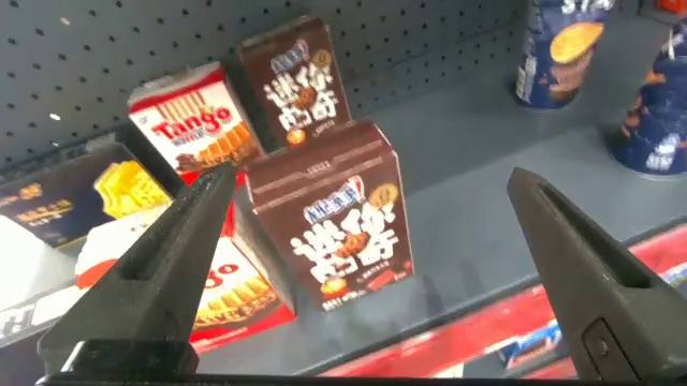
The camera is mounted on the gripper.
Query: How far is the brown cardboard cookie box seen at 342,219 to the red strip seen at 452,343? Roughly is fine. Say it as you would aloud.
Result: Sixteen centimetres.
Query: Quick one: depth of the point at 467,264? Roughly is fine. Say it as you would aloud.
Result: Thirty-two centimetres.
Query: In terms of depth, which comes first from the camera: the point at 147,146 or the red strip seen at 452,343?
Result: The red strip seen at 452,343.
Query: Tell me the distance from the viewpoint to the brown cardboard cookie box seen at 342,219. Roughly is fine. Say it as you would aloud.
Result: Twenty-three centimetres.
